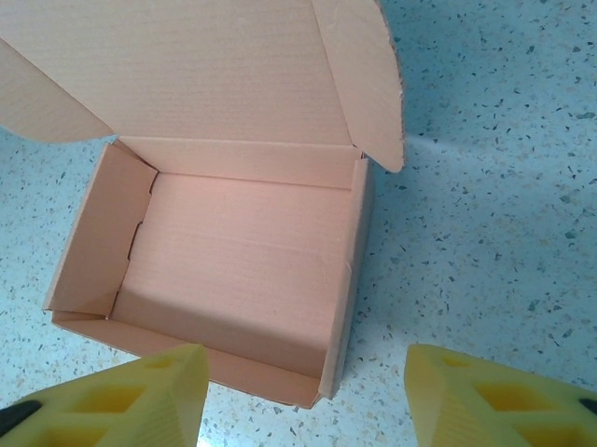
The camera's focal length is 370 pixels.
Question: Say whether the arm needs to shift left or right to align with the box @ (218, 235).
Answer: left

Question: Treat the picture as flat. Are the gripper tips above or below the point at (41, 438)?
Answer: above

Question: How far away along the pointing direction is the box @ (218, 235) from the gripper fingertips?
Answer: ~12.4 cm

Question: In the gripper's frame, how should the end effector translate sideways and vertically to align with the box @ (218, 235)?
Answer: left 5.0 cm, down 2.8 cm

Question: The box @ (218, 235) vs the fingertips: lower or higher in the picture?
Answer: higher

